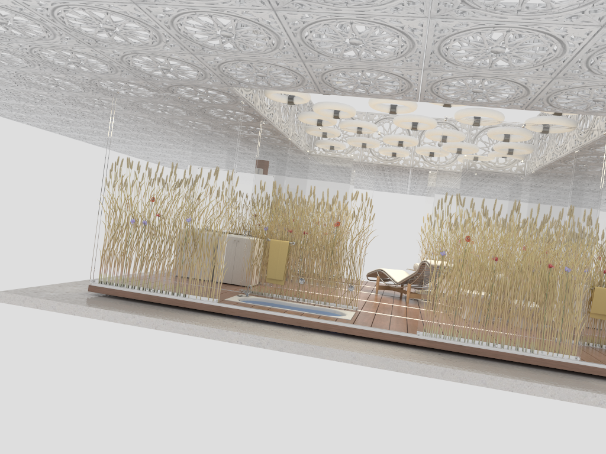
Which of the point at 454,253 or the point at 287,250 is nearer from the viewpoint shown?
the point at 454,253

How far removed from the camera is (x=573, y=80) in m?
4.94

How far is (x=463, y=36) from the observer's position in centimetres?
422

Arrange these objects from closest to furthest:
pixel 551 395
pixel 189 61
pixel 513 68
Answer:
pixel 513 68 → pixel 551 395 → pixel 189 61

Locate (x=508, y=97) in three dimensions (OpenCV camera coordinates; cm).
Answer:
(225, -142, 575)

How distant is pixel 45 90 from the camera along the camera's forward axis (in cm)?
865

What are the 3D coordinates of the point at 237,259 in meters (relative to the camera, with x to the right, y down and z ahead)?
(-1.08, 0.53, 8.64)

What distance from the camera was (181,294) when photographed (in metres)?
6.75

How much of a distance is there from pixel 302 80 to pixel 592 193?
11.5 feet

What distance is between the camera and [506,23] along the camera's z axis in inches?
153

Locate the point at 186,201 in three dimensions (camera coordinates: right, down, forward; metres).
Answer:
(-1.50, -0.33, 6.77)

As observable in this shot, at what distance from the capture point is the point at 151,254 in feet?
22.5

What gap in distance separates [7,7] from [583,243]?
21.0 feet

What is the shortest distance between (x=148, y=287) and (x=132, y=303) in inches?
11.3

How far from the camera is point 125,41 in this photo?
218 inches

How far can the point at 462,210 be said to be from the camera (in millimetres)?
6127

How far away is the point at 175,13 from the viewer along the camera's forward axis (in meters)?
4.52

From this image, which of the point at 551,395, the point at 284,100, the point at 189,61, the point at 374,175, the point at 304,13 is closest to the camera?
the point at 304,13

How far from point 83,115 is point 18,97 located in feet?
4.46

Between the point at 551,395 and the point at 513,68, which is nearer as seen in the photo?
the point at 513,68

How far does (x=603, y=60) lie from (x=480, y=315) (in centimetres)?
415

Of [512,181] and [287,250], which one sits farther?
[287,250]

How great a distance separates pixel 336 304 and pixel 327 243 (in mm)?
887
